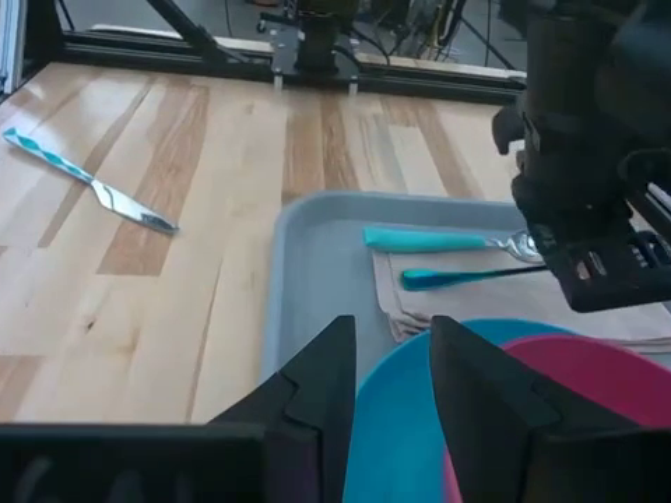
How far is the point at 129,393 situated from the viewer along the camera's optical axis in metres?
0.27

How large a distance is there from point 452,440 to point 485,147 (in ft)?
1.80

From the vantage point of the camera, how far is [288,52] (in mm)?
672

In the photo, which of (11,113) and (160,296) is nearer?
(160,296)

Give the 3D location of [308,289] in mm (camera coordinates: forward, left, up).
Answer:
(352, 21, -30)

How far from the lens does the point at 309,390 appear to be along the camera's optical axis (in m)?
0.07

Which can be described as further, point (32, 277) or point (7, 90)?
point (7, 90)

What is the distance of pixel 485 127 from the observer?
0.63m

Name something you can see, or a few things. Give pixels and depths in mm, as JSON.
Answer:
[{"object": "tan napkin", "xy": [628, 324], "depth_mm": 358}, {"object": "teal handle", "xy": [462, 241], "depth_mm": 404}]

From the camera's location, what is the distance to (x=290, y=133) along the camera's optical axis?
0.55 m

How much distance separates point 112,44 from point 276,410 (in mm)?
741

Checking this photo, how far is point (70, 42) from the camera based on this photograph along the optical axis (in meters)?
0.64

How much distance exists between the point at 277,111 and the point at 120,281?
1.088 feet

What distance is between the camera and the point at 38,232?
0.37 meters

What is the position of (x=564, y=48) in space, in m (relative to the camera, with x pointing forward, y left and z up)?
(0.207, -0.106, 0.094)

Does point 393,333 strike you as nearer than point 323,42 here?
Yes

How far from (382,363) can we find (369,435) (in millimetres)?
40

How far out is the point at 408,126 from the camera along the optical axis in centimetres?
60.1
